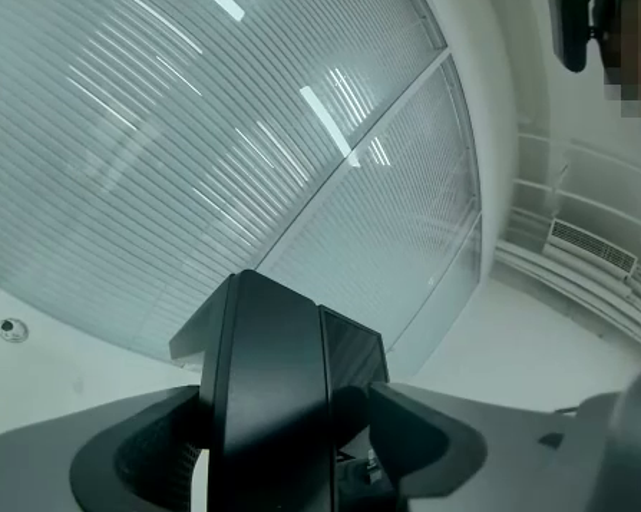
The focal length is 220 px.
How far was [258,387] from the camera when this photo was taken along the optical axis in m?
0.078

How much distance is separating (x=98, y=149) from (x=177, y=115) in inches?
6.85

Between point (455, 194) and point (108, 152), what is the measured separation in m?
1.486

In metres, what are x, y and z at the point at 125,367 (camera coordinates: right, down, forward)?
(-0.447, 0.254, 0.336)

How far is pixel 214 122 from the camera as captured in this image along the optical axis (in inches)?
15.77

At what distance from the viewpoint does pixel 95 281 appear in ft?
1.082

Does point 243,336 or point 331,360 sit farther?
point 331,360

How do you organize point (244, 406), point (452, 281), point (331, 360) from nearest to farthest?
point (244, 406) → point (331, 360) → point (452, 281)

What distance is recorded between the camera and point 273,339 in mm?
94

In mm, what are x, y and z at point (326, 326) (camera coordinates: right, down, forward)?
(4, 39, 118)

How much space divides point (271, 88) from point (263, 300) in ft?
1.792

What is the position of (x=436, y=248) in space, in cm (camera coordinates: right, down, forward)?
(67.8, -5.2, 123.0)

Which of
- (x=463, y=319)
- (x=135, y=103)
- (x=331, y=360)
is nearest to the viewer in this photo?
(x=331, y=360)

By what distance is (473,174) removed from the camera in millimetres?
1294

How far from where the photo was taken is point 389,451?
79mm

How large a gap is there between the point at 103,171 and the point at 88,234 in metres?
0.139

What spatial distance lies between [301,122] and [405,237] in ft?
2.213

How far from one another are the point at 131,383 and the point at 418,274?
1.301m

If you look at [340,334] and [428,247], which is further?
[428,247]

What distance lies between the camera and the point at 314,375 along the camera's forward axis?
0.326 feet

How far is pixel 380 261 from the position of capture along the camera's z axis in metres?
0.922

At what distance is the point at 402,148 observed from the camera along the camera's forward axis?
0.789 metres

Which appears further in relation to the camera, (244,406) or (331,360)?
(331,360)
